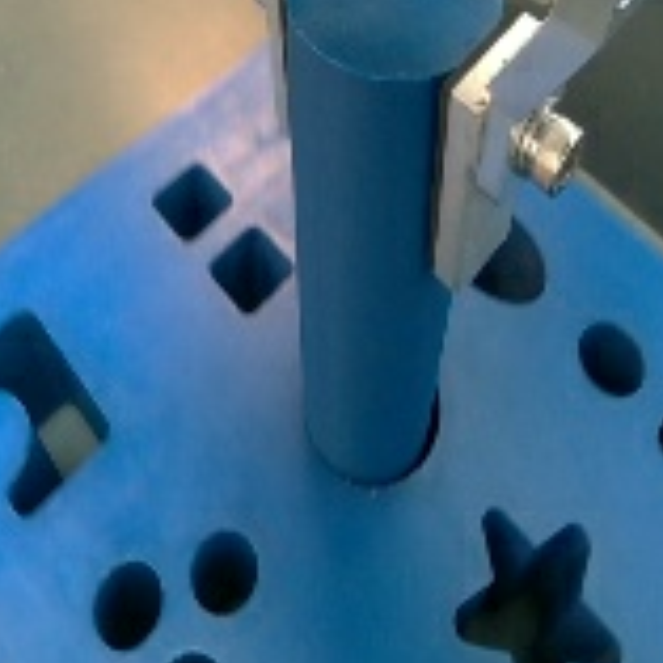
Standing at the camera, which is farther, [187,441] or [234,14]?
[234,14]

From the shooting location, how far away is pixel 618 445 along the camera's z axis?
208 millimetres

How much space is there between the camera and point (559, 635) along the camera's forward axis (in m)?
0.20

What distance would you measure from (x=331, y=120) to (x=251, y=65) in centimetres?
17.0

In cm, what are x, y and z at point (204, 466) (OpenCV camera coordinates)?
(-3.8, 3.0, 20.1)

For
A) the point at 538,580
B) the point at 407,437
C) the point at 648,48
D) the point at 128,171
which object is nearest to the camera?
the point at 407,437

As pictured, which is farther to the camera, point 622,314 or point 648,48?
point 648,48

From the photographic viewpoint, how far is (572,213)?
248 mm

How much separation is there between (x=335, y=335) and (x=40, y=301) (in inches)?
4.75

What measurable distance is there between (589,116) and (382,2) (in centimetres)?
23.0

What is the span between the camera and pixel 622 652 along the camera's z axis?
0.596ft

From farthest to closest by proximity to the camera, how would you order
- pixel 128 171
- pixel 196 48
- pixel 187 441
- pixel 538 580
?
pixel 196 48
pixel 128 171
pixel 538 580
pixel 187 441

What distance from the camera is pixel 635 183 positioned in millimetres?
310

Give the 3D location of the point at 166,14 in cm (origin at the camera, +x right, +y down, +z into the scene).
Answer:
(-9.2, -13.4, 36.9)

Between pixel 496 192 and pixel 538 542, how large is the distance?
0.11 metres

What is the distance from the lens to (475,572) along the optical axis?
0.19m

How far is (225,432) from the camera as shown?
0.21 metres

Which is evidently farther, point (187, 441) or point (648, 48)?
point (648, 48)

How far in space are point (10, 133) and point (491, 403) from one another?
256 mm

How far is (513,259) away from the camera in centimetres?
25.7

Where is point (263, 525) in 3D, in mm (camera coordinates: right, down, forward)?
(-20, 42, 194)

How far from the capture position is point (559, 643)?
0.21 m

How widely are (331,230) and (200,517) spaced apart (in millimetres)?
90
